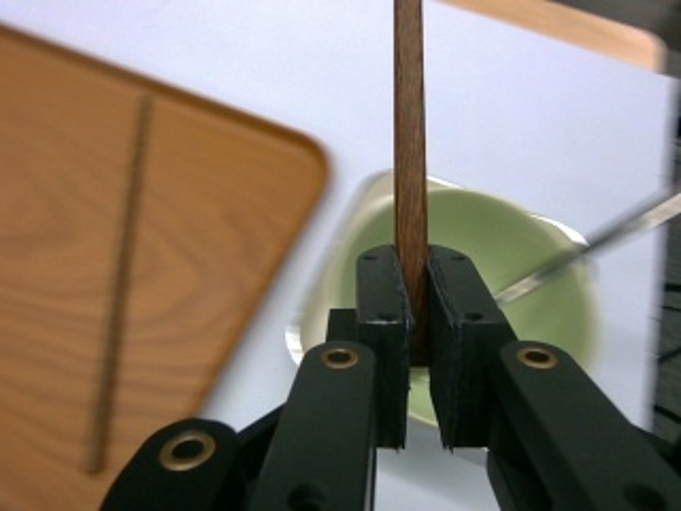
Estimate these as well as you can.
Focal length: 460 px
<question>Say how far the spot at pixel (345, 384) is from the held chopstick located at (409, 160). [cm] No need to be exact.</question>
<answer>5 cm</answer>
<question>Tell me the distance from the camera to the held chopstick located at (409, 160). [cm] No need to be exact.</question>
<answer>10 cm</answer>
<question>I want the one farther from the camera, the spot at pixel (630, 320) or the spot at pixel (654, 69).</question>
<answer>the spot at pixel (654, 69)</answer>
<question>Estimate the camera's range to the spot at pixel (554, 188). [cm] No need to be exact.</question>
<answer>32 cm</answer>
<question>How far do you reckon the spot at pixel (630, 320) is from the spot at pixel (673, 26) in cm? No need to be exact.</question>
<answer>169 cm</answer>
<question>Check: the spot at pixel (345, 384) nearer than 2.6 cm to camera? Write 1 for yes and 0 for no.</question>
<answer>0</answer>
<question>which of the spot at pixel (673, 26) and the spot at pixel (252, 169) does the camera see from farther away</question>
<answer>the spot at pixel (673, 26)</answer>
